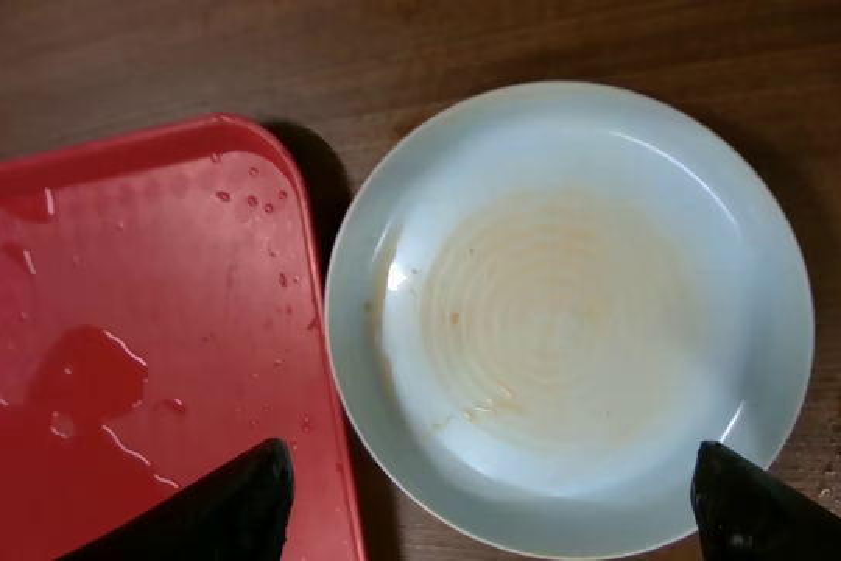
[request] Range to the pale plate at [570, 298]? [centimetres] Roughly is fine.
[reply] 21
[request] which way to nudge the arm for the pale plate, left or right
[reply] right
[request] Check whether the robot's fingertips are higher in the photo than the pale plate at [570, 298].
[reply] no
